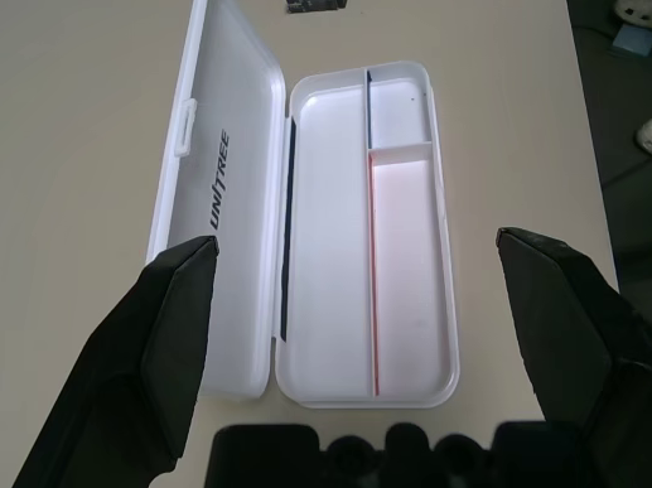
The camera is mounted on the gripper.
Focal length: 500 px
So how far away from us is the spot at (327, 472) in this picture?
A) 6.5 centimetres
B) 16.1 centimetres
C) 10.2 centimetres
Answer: A
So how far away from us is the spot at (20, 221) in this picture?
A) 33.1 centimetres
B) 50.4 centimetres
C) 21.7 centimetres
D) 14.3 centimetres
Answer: A
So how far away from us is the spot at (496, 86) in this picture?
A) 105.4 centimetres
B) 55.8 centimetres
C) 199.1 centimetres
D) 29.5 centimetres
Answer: D
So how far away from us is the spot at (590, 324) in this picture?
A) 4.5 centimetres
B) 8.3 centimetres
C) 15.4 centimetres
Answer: B
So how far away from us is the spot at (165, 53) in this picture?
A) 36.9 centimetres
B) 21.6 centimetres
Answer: A
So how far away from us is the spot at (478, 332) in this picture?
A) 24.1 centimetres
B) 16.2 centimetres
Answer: A
